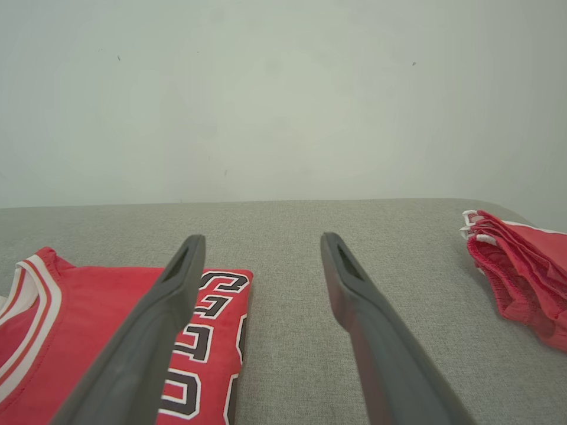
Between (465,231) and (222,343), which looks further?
(465,231)

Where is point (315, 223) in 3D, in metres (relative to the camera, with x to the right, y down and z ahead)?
(0.044, 0.015, 0.405)

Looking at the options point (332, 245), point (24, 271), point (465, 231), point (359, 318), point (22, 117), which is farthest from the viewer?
point (22, 117)

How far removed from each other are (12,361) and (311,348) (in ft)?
0.697

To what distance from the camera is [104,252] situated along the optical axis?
1.139 feet

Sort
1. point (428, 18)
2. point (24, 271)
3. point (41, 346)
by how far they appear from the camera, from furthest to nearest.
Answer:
point (428, 18)
point (24, 271)
point (41, 346)

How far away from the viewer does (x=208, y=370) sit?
18.0cm

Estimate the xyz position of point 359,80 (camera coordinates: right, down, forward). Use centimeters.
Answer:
(14.5, -25.3, 58.1)

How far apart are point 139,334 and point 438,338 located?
23.8 centimetres

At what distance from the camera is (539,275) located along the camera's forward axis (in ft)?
0.743

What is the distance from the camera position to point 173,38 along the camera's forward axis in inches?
22.10

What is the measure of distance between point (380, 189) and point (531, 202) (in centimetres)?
34.7

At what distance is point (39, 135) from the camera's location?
640 mm

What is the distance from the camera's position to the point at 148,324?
69 mm

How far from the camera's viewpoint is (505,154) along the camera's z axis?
62.5 cm

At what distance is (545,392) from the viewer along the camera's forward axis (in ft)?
0.615

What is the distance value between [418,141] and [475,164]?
0.138 m

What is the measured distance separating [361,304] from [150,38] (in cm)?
66.1

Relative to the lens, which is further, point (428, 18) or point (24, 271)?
point (428, 18)

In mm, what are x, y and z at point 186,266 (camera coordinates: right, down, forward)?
(-31, 17, 90)

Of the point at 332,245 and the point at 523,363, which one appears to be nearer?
the point at 332,245

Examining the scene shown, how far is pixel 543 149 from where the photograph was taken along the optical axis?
2.019 ft

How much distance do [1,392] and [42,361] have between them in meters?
0.028
